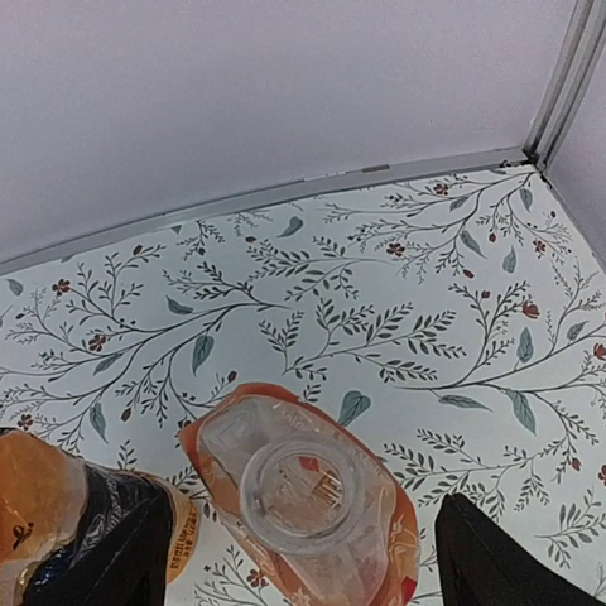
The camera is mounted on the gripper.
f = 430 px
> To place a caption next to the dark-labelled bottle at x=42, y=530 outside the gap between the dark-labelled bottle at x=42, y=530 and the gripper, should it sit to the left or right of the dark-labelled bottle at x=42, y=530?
left
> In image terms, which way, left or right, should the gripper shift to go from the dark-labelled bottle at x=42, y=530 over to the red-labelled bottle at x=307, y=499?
right
